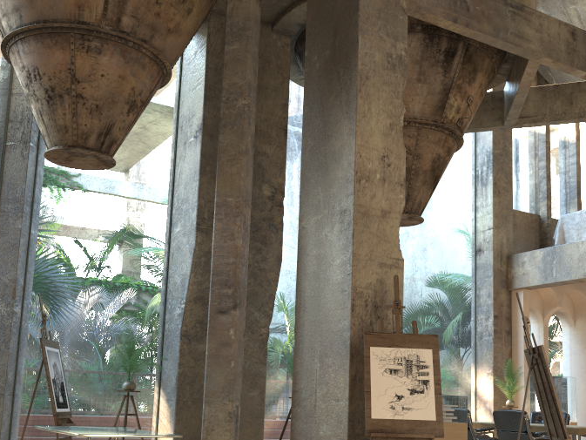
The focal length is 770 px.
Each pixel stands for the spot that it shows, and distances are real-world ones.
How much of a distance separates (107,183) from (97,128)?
39.0m

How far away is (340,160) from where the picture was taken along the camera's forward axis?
25.7 feet

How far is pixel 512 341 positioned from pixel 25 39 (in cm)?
1071

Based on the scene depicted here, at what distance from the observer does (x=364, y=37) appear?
792 centimetres

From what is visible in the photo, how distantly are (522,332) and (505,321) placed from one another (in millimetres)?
420

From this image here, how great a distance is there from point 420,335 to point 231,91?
3.64 meters

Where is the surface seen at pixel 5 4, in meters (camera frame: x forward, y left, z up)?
(8.95, 3.23, 2.40)

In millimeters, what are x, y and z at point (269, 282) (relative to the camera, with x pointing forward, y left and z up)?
(10958, 335, -904)

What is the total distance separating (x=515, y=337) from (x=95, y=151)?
31.6 ft

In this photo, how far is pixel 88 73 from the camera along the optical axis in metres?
8.85

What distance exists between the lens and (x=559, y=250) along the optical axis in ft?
47.2

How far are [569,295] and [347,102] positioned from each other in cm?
1049

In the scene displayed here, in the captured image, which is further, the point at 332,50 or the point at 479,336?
the point at 479,336

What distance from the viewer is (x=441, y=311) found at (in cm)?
5609

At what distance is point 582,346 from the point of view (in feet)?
52.6

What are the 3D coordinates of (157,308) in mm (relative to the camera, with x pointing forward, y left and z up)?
(46260, 8189, -5333)

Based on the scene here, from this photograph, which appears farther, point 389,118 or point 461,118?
point 461,118

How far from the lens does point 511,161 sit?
16120 millimetres

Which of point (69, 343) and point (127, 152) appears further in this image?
point (127, 152)

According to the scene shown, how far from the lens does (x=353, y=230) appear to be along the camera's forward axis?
7.41 m

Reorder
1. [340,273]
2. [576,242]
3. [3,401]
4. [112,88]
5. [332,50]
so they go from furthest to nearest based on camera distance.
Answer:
1. [576,242]
2. [3,401]
3. [112,88]
4. [332,50]
5. [340,273]

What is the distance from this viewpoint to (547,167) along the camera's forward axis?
649 inches

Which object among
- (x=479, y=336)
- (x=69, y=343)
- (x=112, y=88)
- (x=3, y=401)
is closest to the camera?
(x=112, y=88)
